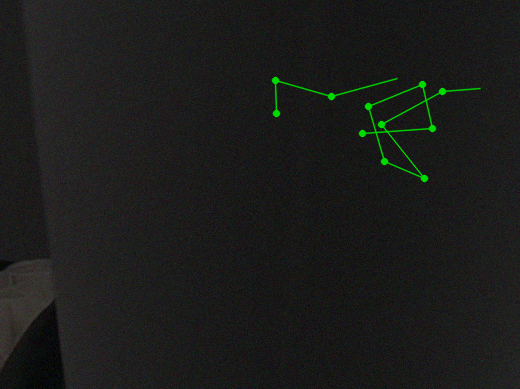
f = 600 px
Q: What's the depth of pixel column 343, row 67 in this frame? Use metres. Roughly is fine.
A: 0.05 m
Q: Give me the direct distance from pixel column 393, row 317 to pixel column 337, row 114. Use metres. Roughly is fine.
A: 0.02 m
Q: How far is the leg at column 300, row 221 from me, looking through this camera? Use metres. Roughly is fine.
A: 0.05 m
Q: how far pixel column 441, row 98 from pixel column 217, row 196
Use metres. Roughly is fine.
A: 0.02 m
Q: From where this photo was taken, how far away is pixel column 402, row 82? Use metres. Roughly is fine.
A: 0.05 m
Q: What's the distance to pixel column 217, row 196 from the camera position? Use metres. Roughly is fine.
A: 0.05 m
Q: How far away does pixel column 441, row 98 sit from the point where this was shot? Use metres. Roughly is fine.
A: 0.05 m
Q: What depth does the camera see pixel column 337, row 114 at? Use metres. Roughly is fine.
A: 0.05 m
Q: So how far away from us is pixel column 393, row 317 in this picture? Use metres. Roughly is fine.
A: 0.05 m
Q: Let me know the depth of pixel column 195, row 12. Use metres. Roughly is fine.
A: 0.05 m
